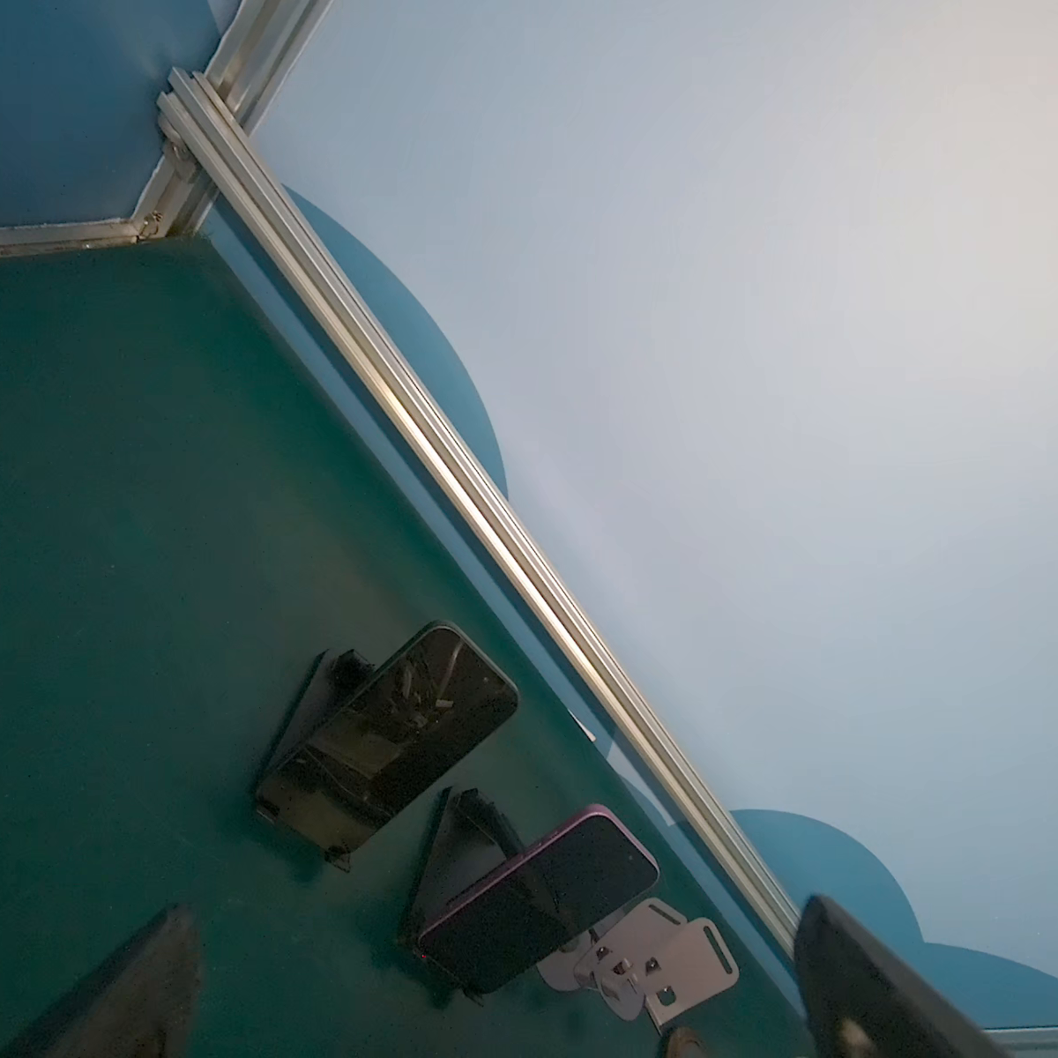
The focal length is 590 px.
From where the picture was taken, the purple phone at column 584, row 868 is about 0.347 meters away.
The real-world length of the purple phone at column 584, row 868 comes to approximately 0.144 meters.
